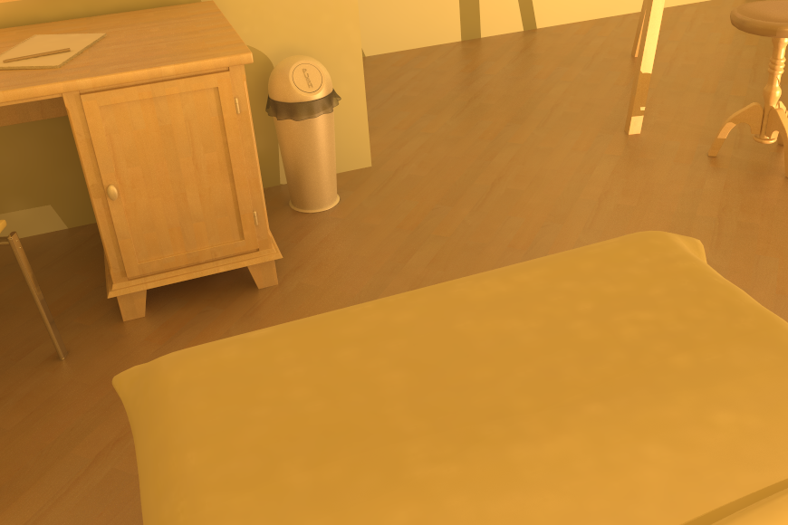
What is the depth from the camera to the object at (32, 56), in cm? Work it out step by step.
Opposite edges: (3, 61), (70, 49)
Actual size parallel to the image plane ≈ 17.9 cm
Size in the image = √((70 − 3)² + (61 − 49)²) = 68 px
Focal length ≈ 800 px
Depth = focal length × actual size / size in the image = 800 × 17.9 / 68 = 210.6 cm
